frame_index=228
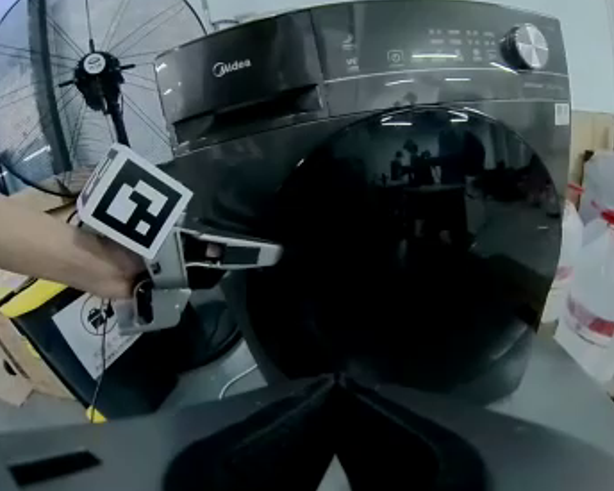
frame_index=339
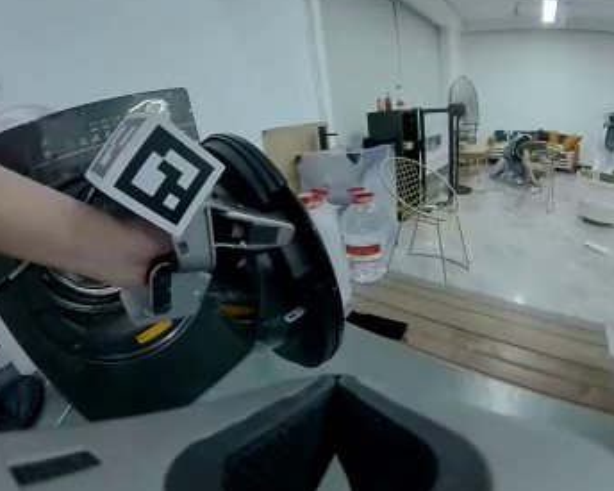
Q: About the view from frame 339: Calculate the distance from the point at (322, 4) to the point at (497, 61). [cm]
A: about 416.1 centimetres
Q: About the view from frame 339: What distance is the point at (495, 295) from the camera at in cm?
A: about 136.3 centimetres
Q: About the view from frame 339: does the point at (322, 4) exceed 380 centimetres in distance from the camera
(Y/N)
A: N
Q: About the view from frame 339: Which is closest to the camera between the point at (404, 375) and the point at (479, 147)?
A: the point at (404, 375)
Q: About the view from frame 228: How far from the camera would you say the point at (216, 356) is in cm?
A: about 101.6 centimetres
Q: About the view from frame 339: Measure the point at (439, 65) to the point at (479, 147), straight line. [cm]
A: about 176.3 centimetres
